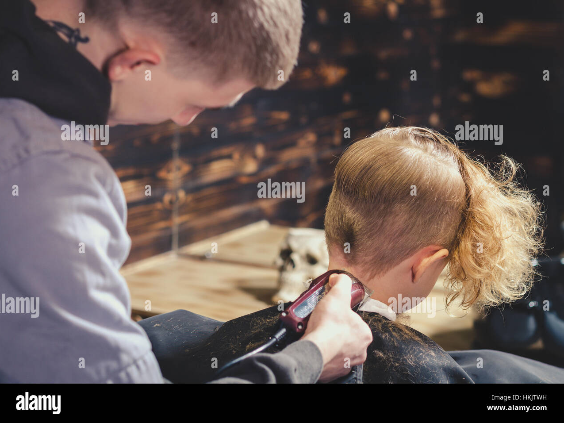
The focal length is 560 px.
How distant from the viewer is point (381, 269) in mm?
912

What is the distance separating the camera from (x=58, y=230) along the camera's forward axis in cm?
48

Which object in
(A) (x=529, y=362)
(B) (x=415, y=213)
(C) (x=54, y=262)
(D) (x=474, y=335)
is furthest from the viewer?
(D) (x=474, y=335)

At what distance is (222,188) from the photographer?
90.0 inches

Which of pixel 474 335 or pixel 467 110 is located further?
pixel 467 110

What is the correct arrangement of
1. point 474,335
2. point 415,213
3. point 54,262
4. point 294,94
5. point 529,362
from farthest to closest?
point 294,94 > point 474,335 > point 529,362 > point 415,213 > point 54,262

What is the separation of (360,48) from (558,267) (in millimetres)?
1710

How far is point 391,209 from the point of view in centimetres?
88

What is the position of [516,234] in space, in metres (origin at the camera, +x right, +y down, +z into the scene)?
(0.43, 0.04, 1.04)

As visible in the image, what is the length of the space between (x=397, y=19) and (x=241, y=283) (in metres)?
1.61

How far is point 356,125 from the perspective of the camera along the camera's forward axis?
2813 mm

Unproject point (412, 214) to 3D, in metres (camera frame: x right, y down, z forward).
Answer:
(0.20, 0.00, 0.89)

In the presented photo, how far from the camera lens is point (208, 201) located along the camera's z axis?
7.30ft

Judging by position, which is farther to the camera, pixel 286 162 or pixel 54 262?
pixel 286 162

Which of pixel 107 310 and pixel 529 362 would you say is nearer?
pixel 107 310

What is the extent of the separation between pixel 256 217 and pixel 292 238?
2.85 feet

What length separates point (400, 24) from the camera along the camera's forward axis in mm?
2712

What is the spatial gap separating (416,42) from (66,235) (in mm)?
2500

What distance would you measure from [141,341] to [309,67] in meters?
2.22

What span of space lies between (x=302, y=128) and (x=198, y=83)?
213 cm

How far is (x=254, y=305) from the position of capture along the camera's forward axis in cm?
163

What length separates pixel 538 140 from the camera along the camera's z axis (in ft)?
8.07

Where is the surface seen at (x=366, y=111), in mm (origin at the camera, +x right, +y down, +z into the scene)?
(419, -500, 2815)
